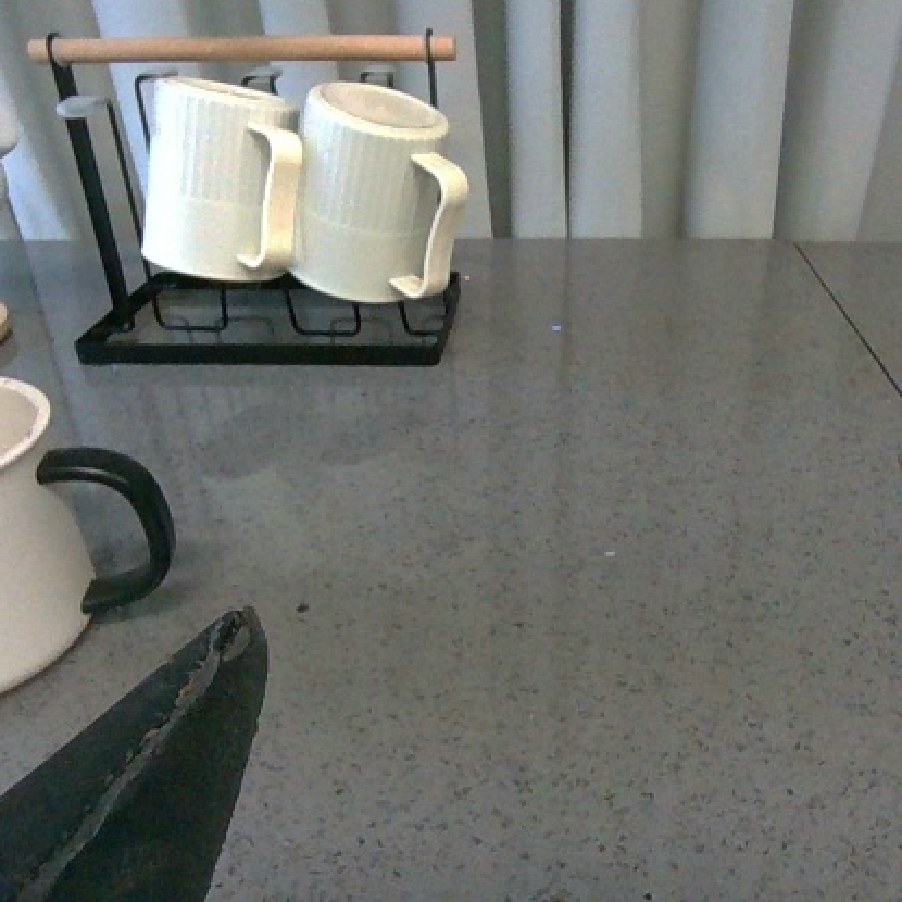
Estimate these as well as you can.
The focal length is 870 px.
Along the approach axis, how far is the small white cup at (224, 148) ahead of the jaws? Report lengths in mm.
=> It's 392 millimeters.
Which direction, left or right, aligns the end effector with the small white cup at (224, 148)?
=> Left!
